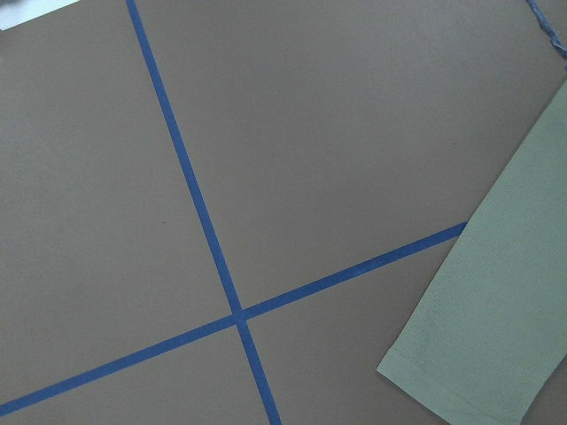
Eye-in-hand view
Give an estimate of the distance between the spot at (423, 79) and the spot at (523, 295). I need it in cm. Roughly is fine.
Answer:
Looks like 23 centimetres.
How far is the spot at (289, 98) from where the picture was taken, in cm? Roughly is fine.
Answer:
The depth is 43 centimetres.
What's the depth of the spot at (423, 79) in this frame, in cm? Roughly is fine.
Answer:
The camera is 42 centimetres from the spot at (423, 79).
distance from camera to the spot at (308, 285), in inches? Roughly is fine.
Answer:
It's 15 inches away.
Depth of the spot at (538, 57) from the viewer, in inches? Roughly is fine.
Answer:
Roughly 17 inches from the viewpoint.
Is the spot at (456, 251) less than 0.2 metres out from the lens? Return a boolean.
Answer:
False
